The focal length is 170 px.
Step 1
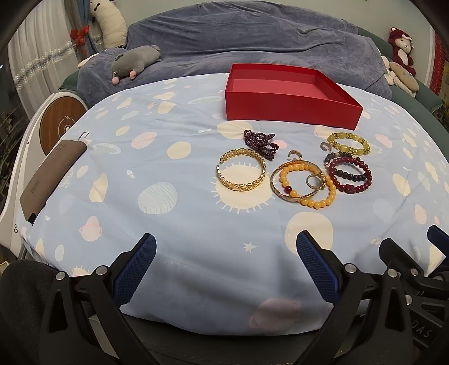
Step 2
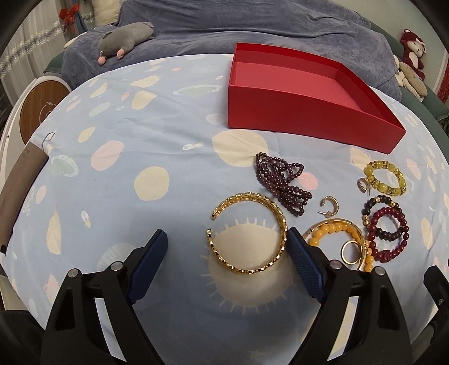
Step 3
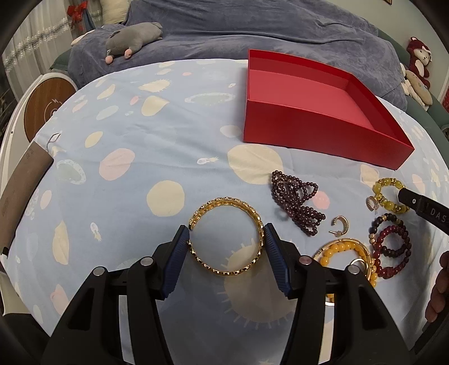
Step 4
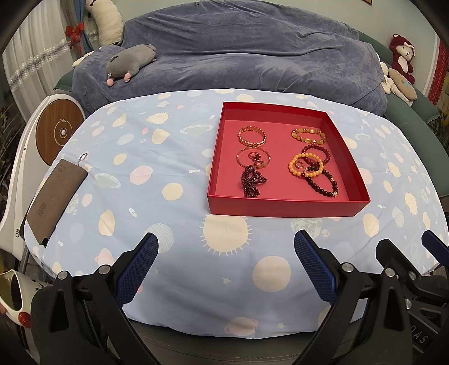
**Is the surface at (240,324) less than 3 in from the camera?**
No.

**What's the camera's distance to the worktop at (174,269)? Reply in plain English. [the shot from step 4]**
Approximately 7.8 in.

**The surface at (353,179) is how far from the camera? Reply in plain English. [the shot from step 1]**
Somewhere near 6.9 in.

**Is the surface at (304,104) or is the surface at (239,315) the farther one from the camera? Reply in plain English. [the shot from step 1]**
the surface at (304,104)

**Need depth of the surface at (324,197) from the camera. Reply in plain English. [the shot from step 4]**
Close to 10.1 in.

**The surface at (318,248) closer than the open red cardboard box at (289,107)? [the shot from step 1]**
Yes.

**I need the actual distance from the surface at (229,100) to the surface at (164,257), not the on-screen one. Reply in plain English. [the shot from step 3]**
That's roughly 8.6 in.

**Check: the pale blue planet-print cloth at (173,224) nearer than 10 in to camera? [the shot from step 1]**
Yes.

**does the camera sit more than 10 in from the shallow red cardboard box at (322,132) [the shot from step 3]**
No.

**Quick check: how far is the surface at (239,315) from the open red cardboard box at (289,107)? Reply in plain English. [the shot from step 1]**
Somewhere around 10.7 in.

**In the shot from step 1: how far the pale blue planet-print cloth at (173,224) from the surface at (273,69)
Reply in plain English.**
17.6 in or so.

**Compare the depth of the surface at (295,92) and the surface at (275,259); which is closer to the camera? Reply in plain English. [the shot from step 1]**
It's the surface at (275,259).

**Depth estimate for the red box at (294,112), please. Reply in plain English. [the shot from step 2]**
Looks like 5.9 in.

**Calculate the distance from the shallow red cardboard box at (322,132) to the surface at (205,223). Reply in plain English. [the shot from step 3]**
Around 5.5 in, point to point.

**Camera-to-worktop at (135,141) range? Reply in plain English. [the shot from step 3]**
About 7.2 in.

